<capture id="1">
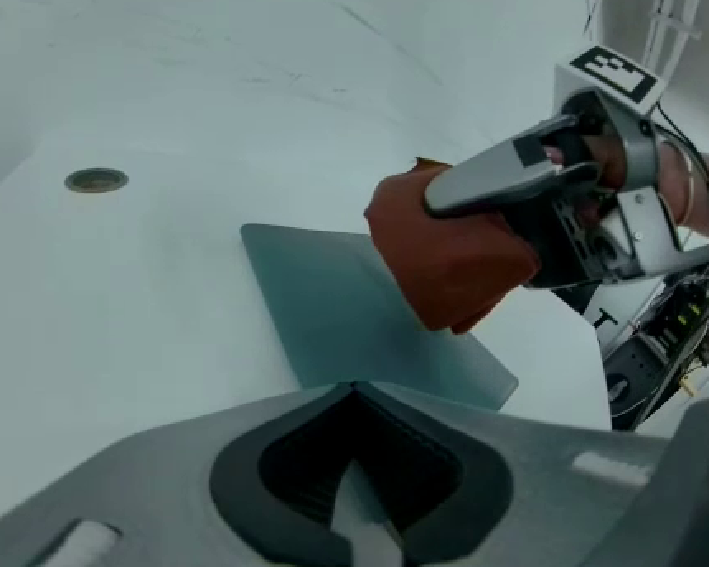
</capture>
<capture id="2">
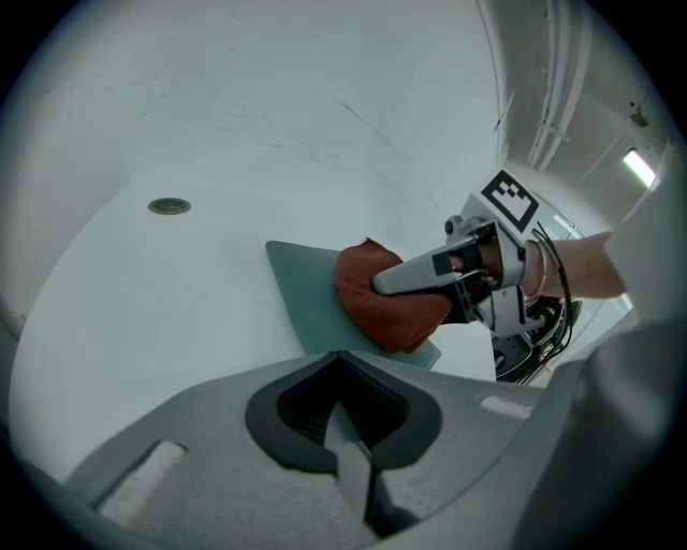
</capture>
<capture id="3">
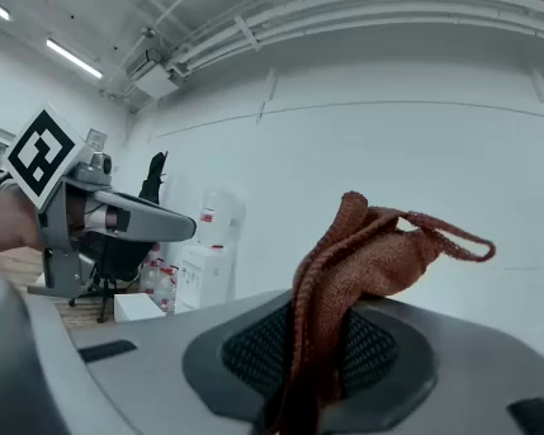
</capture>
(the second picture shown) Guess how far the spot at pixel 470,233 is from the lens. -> It's about 12.2 cm away.
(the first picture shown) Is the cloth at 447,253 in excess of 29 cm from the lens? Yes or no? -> No.
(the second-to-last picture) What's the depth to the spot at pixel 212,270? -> Depth: 13.5 cm.
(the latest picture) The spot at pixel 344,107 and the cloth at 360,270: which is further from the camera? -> The spot at pixel 344,107 is deeper.
